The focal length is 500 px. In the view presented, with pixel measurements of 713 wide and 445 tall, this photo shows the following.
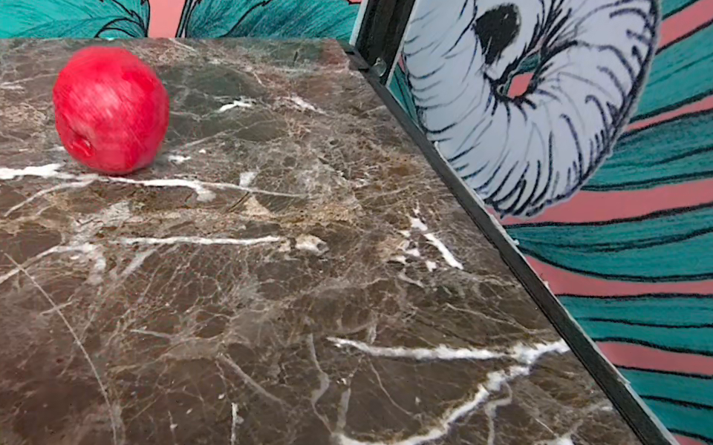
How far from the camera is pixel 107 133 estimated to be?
0.768ft

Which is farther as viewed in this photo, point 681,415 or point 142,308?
point 681,415

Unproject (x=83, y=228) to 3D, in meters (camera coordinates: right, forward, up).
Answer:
(-0.135, 0.225, -0.002)

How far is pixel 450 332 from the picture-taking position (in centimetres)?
25.3

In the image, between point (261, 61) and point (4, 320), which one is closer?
point (4, 320)

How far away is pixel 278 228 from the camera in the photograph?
26.8cm

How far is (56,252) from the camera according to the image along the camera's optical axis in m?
0.211

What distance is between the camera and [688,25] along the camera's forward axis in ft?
0.968

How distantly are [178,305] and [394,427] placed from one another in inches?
4.07

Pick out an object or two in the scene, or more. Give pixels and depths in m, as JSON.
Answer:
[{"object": "side wall", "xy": [683, 334], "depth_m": 0.306}]

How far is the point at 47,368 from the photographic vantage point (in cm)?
17.3

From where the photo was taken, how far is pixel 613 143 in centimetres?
33.1

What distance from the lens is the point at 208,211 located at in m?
0.261

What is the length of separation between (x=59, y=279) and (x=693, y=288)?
0.314 m

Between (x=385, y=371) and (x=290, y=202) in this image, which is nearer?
(x=385, y=371)

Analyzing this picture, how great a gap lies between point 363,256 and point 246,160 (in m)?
0.091

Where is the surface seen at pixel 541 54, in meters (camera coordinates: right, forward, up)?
(0.112, 0.365, 0.099)

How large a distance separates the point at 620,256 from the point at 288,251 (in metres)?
0.196
